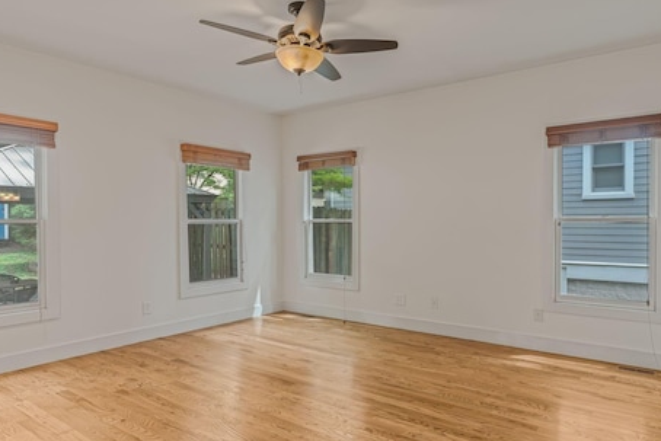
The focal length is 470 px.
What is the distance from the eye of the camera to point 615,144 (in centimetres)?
410

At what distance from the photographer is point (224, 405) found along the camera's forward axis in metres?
3.23

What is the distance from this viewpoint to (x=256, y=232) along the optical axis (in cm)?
625

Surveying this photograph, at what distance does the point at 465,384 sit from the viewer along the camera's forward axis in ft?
11.6

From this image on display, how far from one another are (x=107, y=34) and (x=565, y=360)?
4.74 metres

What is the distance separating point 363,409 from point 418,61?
305 cm

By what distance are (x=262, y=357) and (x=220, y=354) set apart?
17.0 inches

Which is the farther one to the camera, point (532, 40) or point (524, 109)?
point (524, 109)

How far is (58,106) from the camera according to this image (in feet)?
14.5

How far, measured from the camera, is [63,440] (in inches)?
108

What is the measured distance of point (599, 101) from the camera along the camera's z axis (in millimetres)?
4118

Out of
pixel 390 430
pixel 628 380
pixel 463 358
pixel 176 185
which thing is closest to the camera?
pixel 390 430

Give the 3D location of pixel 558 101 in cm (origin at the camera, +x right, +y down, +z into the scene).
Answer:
(214, -112, 434)

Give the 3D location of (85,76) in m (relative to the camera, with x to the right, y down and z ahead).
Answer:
(-2.30, -1.36, 4.59)

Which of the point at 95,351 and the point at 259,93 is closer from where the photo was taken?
the point at 95,351

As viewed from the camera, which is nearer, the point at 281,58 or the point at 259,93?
the point at 281,58

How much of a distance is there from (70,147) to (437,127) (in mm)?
3640

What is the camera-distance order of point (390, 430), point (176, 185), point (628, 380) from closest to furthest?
point (390, 430)
point (628, 380)
point (176, 185)

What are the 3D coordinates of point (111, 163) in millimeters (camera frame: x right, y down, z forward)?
(-2155, -559, 4786)

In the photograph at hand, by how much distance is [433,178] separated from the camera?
5174 millimetres

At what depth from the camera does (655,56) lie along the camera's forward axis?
3.83 metres

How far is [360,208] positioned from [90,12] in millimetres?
3406

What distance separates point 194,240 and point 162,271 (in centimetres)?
54
